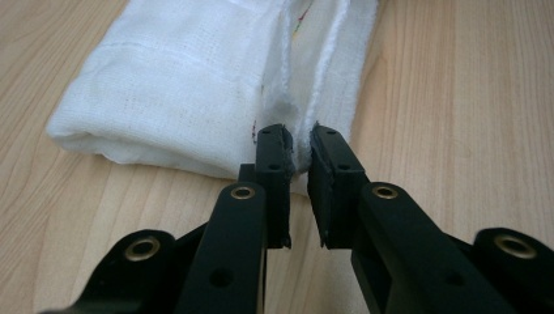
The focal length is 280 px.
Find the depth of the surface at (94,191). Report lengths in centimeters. About 13.6 centimeters from the camera.
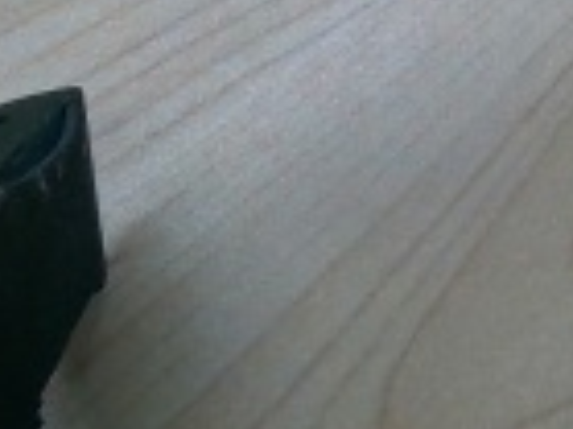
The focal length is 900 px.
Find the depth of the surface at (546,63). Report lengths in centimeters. About 10.9 centimeters from the camera.
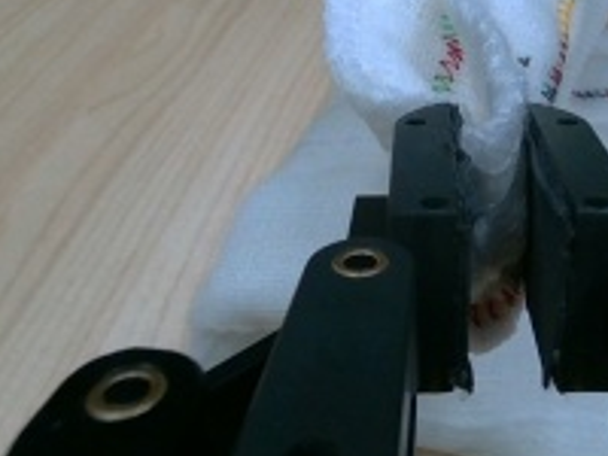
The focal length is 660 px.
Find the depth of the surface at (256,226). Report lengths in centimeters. About 18.7 centimeters from the camera.
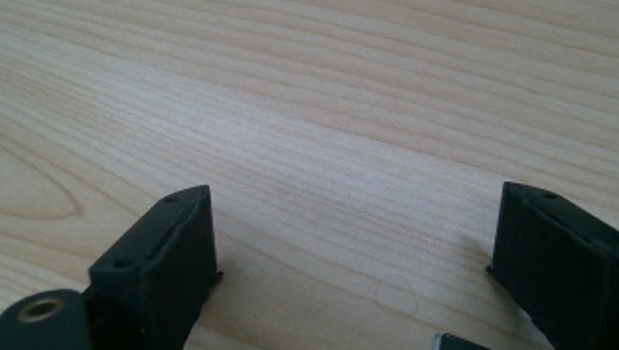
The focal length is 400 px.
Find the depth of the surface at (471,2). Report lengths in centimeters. About 15.5 centimeters from the camera.
